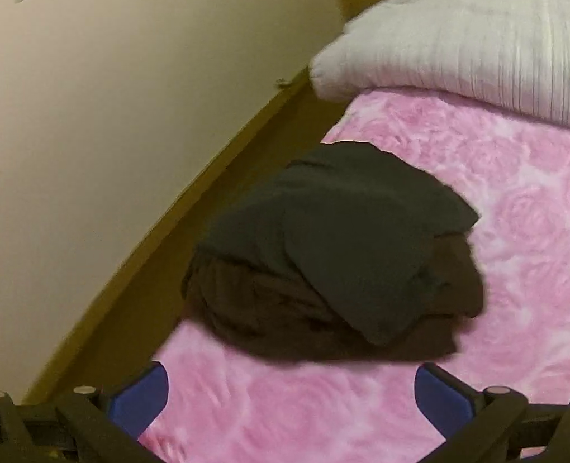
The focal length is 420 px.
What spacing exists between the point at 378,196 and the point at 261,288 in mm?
176

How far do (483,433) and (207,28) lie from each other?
1405mm

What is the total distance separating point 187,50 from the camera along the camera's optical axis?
1.22 metres

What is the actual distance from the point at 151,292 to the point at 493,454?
123.5 centimetres

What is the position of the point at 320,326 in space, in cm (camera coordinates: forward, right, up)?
(43.7, 3.8, -10.1)

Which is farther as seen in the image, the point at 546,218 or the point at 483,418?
the point at 546,218

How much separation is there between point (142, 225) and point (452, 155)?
37.98 inches

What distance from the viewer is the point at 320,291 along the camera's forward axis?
430mm

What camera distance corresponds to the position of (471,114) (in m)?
0.65

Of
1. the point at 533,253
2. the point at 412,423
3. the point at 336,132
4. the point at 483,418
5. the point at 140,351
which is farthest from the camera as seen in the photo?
the point at 140,351

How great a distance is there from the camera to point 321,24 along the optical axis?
5.457ft

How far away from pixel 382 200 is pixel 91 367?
99.7 centimetres

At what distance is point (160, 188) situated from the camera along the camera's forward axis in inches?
50.42

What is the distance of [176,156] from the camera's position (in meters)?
1.30

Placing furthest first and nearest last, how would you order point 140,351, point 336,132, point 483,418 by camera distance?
1. point 140,351
2. point 336,132
3. point 483,418

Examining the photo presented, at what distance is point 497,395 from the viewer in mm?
87

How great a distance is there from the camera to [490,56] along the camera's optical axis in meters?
0.60

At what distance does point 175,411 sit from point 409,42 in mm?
709

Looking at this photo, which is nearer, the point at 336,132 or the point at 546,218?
the point at 546,218

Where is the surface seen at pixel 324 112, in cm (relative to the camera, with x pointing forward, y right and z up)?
(155.5, 14.8, 45.7)

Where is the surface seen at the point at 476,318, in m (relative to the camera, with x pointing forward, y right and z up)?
(0.438, 0.220, -0.097)

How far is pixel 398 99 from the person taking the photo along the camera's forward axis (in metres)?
0.71

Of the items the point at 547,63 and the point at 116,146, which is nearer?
the point at 547,63
